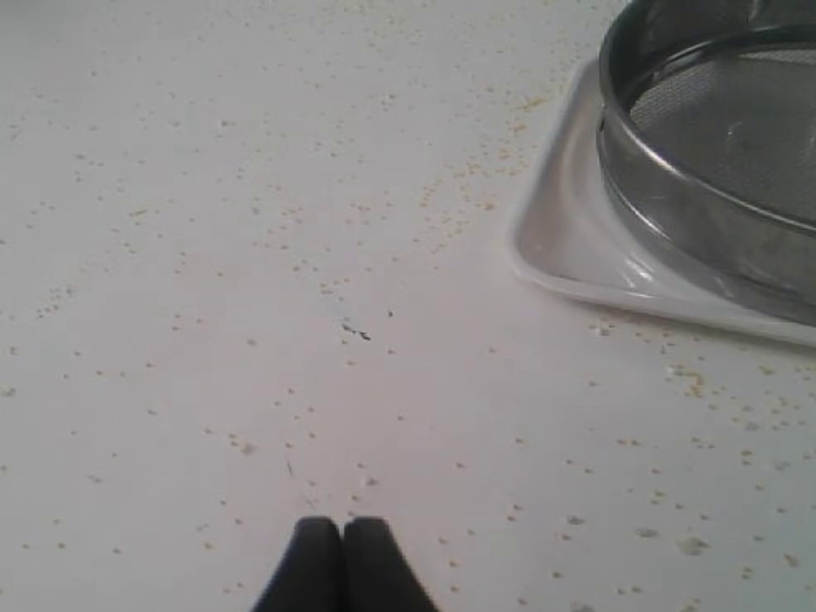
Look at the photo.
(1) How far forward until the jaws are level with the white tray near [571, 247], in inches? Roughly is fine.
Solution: 9 in
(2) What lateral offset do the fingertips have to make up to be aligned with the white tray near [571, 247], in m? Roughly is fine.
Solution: right 0.10 m
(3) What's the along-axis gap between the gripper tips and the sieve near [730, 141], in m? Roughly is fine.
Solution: 0.27 m
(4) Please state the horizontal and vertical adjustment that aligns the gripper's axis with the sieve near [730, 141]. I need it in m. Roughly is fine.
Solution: right 0.18 m, then up 0.04 m
